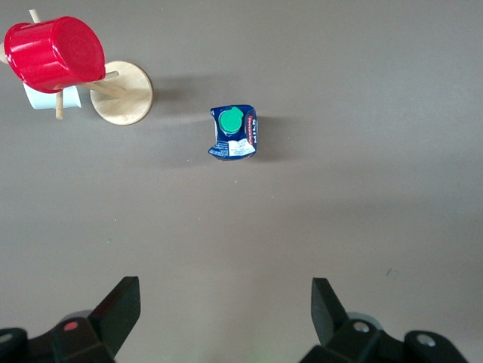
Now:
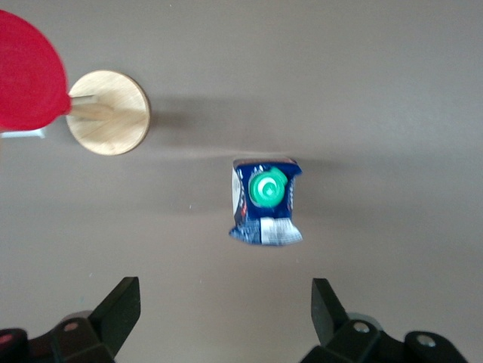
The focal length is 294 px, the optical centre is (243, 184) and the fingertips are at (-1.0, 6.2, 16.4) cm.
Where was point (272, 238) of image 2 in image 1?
[236, 152]
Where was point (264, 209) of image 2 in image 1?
[230, 134]
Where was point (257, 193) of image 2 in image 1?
[224, 124]
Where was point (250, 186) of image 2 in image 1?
[220, 120]
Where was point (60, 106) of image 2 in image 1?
[101, 71]
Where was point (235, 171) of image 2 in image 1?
[210, 113]
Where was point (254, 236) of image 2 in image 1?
[224, 151]
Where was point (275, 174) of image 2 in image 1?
[235, 111]
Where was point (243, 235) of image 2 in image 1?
[217, 151]
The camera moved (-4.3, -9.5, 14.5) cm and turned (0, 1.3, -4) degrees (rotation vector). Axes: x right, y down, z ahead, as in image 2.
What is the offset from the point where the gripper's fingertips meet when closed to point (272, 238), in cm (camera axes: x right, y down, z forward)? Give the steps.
Same point in image 1: (236, 152)
Lens distortion: small
Corrected for the turn = (236, 152) rotated by (0, -1.3, 4) degrees = (232, 151)
Shift in y = 151 − 238 = -87 px
Pixels from centre = 151 − 184 = -33 px
Depth = (focal length × move down − pixels from centre × move ahead) / shift = (294 × (-9.5) − (-33) × 14.5) / (-87) = (-2793 − (-478.5)) / (-87) = -2314.5 / (-87) = 26.6 cm
Right of the camera = (x − centre x) × depth / focal length = (272 − 243) × 26.6 / 294 = 2.6 cm
Down from the camera = (y − centre y) × depth / focal length = (238 − 184) × 26.6 / 294 = 4.9 cm
Offset = (right, down, depth) − fingertips = (2.6, 4.9, 26.6) − (-1.0, 6.2, 16.4) = (3.6, -1.3, 10.2) cm
Between the fingers? no
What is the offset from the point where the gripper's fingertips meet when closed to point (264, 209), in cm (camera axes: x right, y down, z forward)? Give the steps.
Same point in image 1: (230, 134)
Lens distortion: small
Corrected for the turn = (230, 134) rotated by (0, -1.3, 4) degrees = (227, 133)
Shift in y = 133 − 209 = -76 px
Pixels from centre = 133 − 184 = -51 px
Depth = (focal length × move down − pixels from centre × move ahead) / shift = (294 × (-9.5) − (-51) × 14.5) / (-76) = (-2793 − (-739.5)) / (-76) = -2053.5 / (-76) = 27.0 cm
Right of the camera = (x − centre x) × depth / focal length = (264 − 243) × 27.0 / 294 = 1.9 cm
Down from the camera = (y − centre y) × depth / focal length = (209 − 184) × 27.0 / 294 = 2.3 cm
Offset = (right, down, depth) − fingertips = (1.9, 2.3, 27.0) − (-1.0, 6.2, 16.4) = (2.9, -3.9, 10.6) cm
Between the fingers? no
